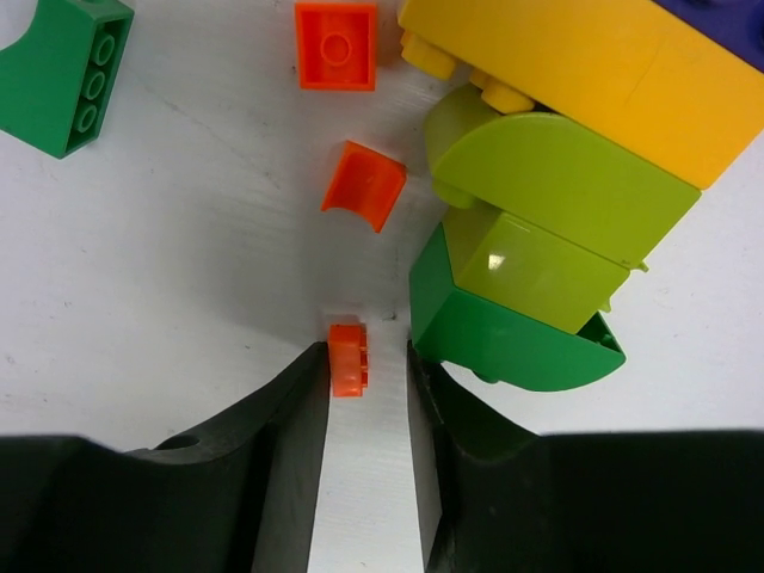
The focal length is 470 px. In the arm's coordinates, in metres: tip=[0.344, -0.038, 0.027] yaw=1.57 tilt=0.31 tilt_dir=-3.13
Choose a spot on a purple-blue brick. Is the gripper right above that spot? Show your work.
Purple-blue brick: pixel (733, 23)
Spot straight below the gripper: (367, 350)
Offset right in the image: about 0.059 m
Offset up in the image: about 0.092 m
Image right, in the arm's axes = (cos(yaw), sin(yaw)) = (cos(1.57), sin(1.57)) = (0.001, 1.000)
Image up, in the arm's axes = (-sin(yaw), cos(yaw)) = (-1.000, 0.001)
Move = offset right * image right + offset up * image up = 0.059 * (0.001, 1.000) + 0.092 * (-1.000, 0.001) = (-0.092, 0.059) m
Target = tip + move = (0.344, -0.038) + (-0.092, 0.059) = (0.252, 0.021) m
Length of the move = sqrt((-0.092)^2 + 0.059^2) = 0.109 m
Lined up (within 0.02 m)? 0.109 >= 0.02, so no
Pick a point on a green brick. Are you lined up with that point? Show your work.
Green brick: pixel (462, 328)
Spot straight below the gripper: (367, 350)
Offset right in the image: about 0.023 m
Offset up in the image: about 0.033 m
Image right, in the arm's axes = (cos(yaw), sin(yaw)) = (cos(1.57), sin(1.57)) = (0.001, 1.000)
Image up, in the arm's axes = (-sin(yaw), cos(yaw)) = (-1.000, 0.001)
Move = offset right * image right + offset up * image up = 0.023 * (0.001, 1.000) + 0.033 * (-1.000, 0.001) = (-0.033, 0.023) m
Target = tip + move = (0.344, -0.038) + (-0.033, 0.023) = (0.311, -0.015) m
Length of the move = sqrt((-0.033)^2 + 0.023^2) = 0.040 m
Lined up (within 0.02 m)? 0.040 >= 0.02, so no
